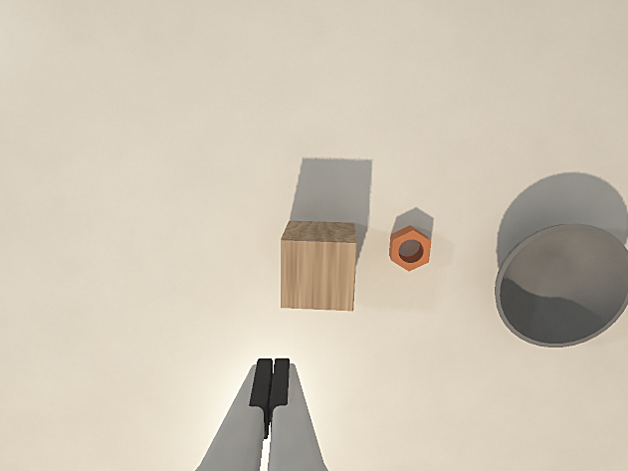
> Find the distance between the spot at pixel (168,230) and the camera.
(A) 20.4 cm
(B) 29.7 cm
B
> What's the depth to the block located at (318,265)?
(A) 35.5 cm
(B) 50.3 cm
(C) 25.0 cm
C
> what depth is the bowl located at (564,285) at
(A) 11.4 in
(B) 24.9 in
A
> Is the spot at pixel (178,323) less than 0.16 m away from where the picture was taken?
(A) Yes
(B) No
B
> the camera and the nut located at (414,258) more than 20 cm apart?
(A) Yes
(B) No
A
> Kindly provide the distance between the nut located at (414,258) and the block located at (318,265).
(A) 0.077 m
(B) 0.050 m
A
